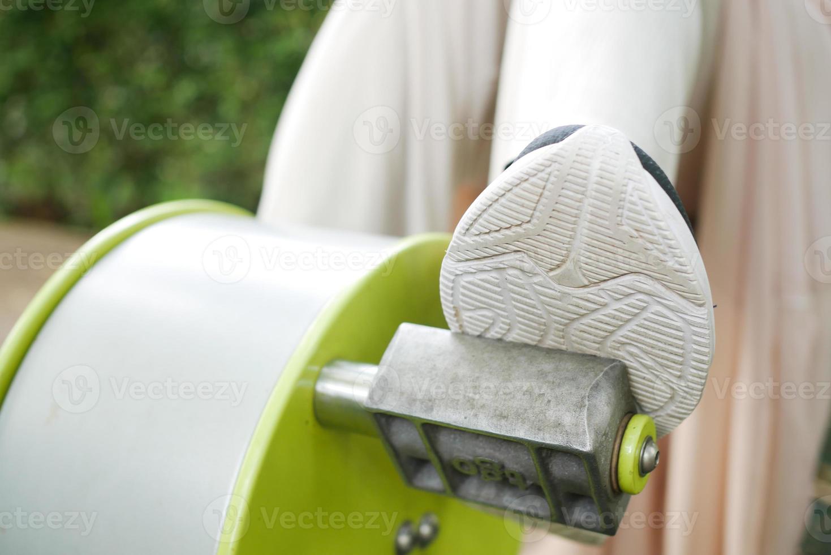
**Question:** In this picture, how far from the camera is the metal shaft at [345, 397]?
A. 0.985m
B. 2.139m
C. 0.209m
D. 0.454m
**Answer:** D

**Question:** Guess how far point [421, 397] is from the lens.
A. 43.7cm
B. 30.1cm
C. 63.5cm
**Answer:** A

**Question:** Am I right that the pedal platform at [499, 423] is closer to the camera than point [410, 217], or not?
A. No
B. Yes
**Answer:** B

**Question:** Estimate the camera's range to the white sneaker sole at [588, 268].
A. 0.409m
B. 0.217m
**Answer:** A

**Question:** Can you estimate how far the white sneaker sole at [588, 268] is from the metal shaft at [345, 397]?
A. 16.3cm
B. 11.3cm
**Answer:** B

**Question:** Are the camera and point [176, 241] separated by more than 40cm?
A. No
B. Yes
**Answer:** B

